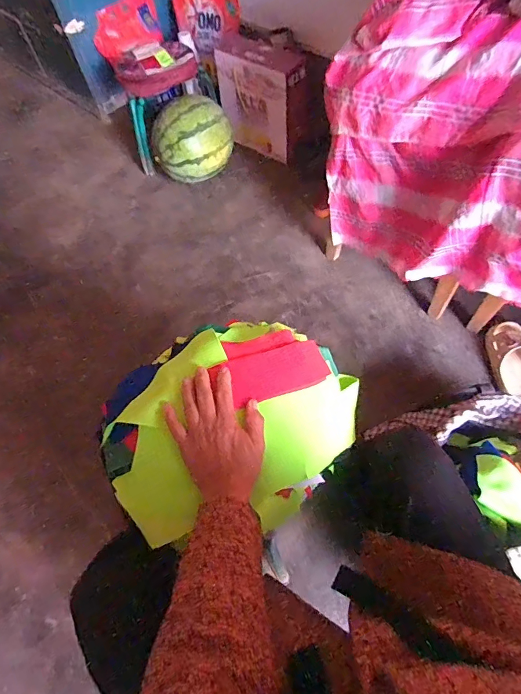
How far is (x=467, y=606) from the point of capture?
0.419m

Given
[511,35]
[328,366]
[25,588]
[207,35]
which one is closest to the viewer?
[328,366]

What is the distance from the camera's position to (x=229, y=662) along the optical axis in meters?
0.337

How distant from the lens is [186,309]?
1162mm

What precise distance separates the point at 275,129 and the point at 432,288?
0.781 m

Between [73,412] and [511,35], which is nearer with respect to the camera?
[511,35]

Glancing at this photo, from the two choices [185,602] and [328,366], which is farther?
[328,366]

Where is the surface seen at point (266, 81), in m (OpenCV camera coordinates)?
(0.020, -0.830, 1.282)

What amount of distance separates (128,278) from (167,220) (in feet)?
0.939

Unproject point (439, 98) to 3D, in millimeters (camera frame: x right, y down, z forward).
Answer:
(328, -457, 751)

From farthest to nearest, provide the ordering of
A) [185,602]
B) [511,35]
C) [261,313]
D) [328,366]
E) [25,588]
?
[261,313] > [25,588] > [511,35] > [328,366] > [185,602]

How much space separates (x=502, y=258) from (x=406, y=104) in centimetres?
34.1

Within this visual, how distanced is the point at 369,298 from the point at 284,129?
678 mm

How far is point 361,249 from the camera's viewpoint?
3.590ft

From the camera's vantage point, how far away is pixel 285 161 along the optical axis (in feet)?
4.870

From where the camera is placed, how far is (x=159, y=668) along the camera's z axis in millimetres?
335

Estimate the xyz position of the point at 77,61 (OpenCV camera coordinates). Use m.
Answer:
(-0.660, -1.030, 1.484)

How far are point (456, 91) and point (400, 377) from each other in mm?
624

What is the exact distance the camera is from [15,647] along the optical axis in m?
0.793

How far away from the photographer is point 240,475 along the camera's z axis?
47.0cm

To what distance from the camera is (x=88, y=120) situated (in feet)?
5.478

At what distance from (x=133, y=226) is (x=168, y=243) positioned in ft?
0.597
